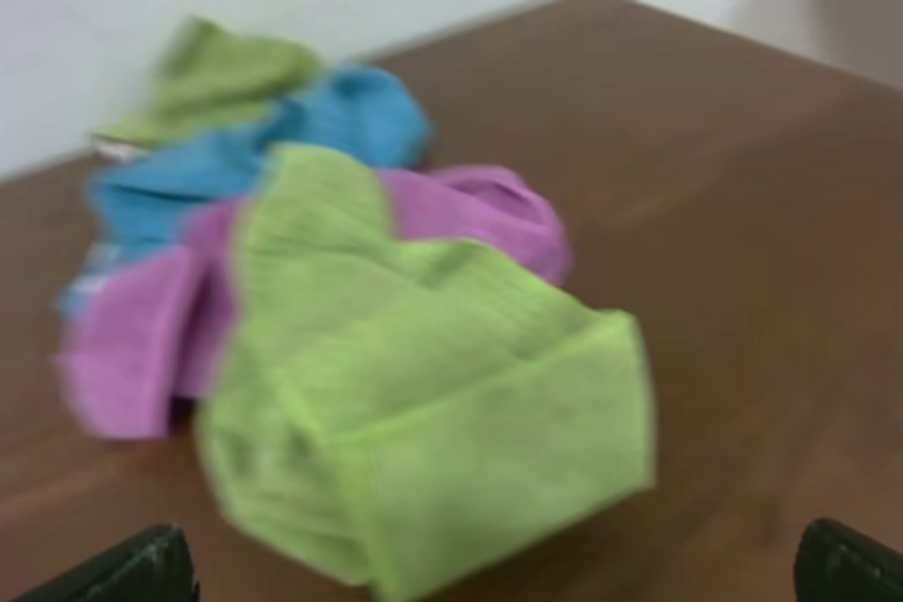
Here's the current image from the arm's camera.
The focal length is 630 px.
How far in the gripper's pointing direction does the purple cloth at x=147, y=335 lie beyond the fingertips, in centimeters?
16.6
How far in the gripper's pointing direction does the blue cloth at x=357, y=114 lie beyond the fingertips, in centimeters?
34.5
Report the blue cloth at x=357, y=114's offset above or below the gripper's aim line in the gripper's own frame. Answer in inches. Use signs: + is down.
-1.6
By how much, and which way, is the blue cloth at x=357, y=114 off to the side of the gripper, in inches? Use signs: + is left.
+3.3
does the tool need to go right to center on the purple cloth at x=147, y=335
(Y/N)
N
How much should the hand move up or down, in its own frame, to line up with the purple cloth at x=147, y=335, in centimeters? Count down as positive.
+3.5
